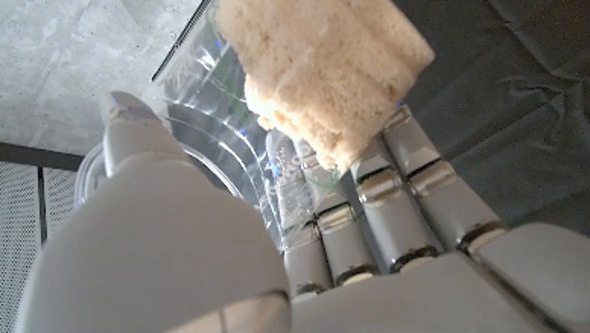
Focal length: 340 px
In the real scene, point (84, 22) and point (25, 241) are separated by 73.0 centimetres, point to point.
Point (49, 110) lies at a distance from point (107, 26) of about 43.0 centimetres.
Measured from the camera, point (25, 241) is 119.6 centimetres away.
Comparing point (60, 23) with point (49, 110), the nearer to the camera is point (60, 23).
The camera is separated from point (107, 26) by 110.6 centimetres.
